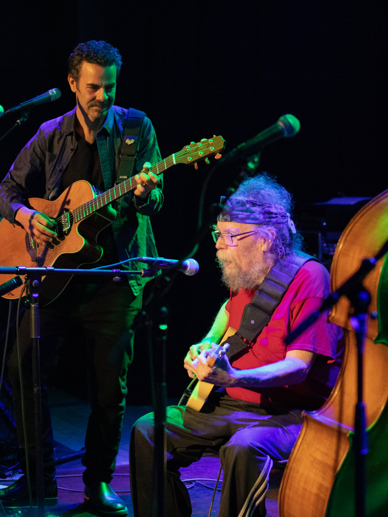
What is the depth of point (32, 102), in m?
3.594
